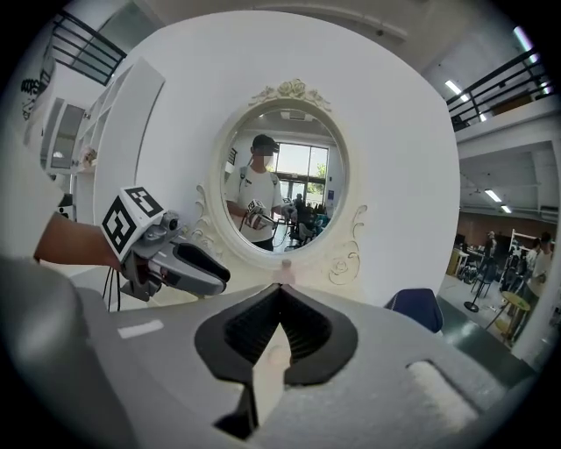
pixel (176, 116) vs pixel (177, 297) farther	Pixel (176, 116).
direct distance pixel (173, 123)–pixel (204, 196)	0.434 m.
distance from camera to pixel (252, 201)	0.462 m.
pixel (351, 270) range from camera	0.427 m.
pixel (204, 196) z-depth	0.438 m.
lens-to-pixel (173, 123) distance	0.432 m.
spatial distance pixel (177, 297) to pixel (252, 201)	0.440 m.
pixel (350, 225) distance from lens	0.413 m.
